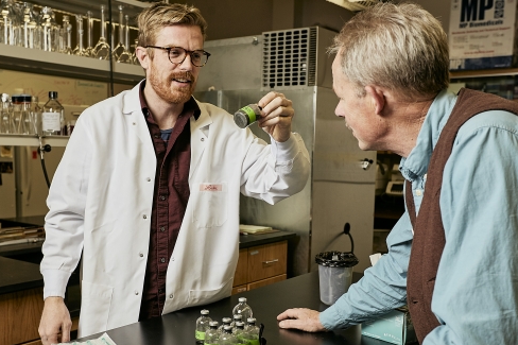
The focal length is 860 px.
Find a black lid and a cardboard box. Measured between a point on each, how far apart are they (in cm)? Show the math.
Black lid: at (337, 259), depth: about 204.0 cm
Cardboard box: at (392, 327), depth: about 182.7 cm
Gap across the image: about 16.4 cm
Depth gap = 204.0 - 182.7 = 21.3 cm
Distance = sqrt(gap across the image^2 + depth gap^2) = sqrt(16.4^2 + 21.3^2) = 26.9 cm
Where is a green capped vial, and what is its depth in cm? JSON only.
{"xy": [211, 340], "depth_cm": 173.7}
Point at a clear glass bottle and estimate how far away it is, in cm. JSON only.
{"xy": [102, 40], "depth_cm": 310.7}
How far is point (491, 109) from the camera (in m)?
1.383
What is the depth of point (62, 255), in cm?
215.0
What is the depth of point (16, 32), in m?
2.793
